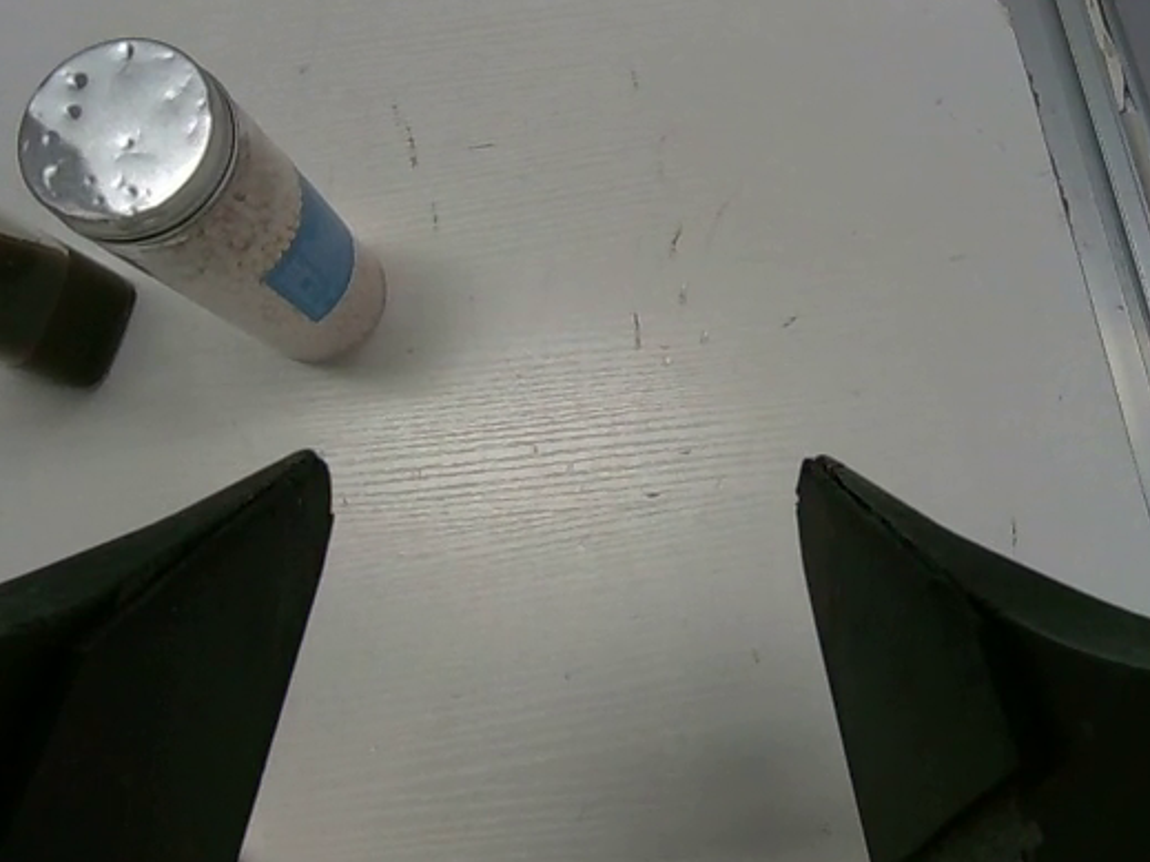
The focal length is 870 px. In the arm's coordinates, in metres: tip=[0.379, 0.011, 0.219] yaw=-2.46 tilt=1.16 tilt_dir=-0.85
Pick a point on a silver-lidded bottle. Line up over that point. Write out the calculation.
Silver-lidded bottle: pixel (138, 149)
Going straight down, the gripper lands at: (625, 555)
Offset right in the image ≈ -0.124 m
Offset up in the image ≈ 0.098 m
Image right, in the arm's axes = (cos(yaw), sin(yaw)) = (cos(-2.46), sin(-2.46)) = (-0.777, -0.630)
Image up, in the arm's axes = (-sin(yaw), cos(yaw)) = (0.630, -0.777)
Move = offset right * image right + offset up * image up = -0.124 * (-0.777, -0.630) + 0.098 * (0.630, -0.777) = (0.158, 0.002) m
New position = tip + move = (0.379, 0.011) + (0.158, 0.002) = (0.537, 0.013) m
Distance to move = sqrt(0.158^2 + 0.002^2) = 0.158 m
Lined up before moving (within 0.02 m)? 0.158 >= 0.02, so no
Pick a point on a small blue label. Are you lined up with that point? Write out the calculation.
Small blue label: pixel (311, 275)
Going straight down, the gripper lands at: (625, 555)
Offset right in the image ≈ -0.107 m
Offset up in the image ≈ 0.092 m
Image right, in the arm's axes = (cos(yaw), sin(yaw)) = (cos(-2.46), sin(-2.46)) = (-0.777, -0.630)
Image up, in the arm's axes = (-sin(yaw), cos(yaw)) = (0.630, -0.777)
Move = offset right * image right + offset up * image up = -0.107 * (-0.777, -0.630) + 0.092 * (0.630, -0.777) = (0.141, -0.004) m
New position = tip + move = (0.379, 0.011) + (0.141, -0.004) = (0.520, 0.007) m
Distance to move = sqrt(0.141^2 + (-0.004)^2) = 0.141 m
Lined up (within 0.02 m)? 0.141 >= 0.02, so no
